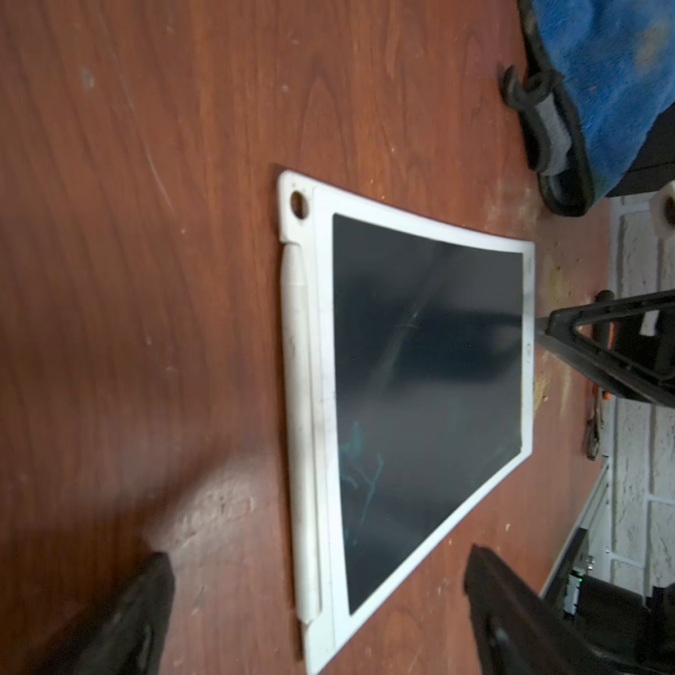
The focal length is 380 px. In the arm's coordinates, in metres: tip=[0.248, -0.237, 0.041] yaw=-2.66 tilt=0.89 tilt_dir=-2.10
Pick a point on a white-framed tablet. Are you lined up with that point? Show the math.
White-framed tablet: at (407, 293)
Going straight down, the gripper lands at: (255, 524)
Error right in the image ~ 0.080 m
Error up in the image ~ 0.069 m
Image right, in the arm's axes = (cos(yaw), sin(yaw)) = (cos(-2.66), sin(-2.66)) = (-0.886, -0.463)
Image up, in the arm's axes = (-sin(yaw), cos(yaw)) = (0.463, -0.886)
Move = error right * image right + error up * image up = 0.080 * (-0.886, -0.463) + 0.069 * (0.463, -0.886) = (-0.039, -0.098) m
Goal = tip + move = (0.248, -0.237) + (-0.039, -0.098) = (0.209, -0.335) m
Distance to move = sqrt((-0.039)**2 + (-0.098)**2) = 0.105 m
Lined up (within 0.02 m)? 0.105 >= 0.02, so no
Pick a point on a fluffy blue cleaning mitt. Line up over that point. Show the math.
Fluffy blue cleaning mitt: at (610, 50)
Going straight down, the gripper lands at: (255, 524)
Error right in the image ~ 0.258 m
Error up in the image ~ 0.231 m
Image right, in the arm's axes = (cos(yaw), sin(yaw)) = (cos(-2.66), sin(-2.66)) = (-0.886, -0.463)
Image up, in the arm's axes = (-sin(yaw), cos(yaw)) = (0.463, -0.886)
Move = error right * image right + error up * image up = 0.258 * (-0.886, -0.463) + 0.231 * (0.463, -0.886) = (-0.122, -0.324) m
Goal = tip + move = (0.248, -0.237) + (-0.122, -0.324) = (0.126, -0.561) m
Distance to move = sqrt((-0.122)**2 + (-0.324)**2) = 0.346 m
Lined up already (within 0.02 m)? 0.346 >= 0.02, so no
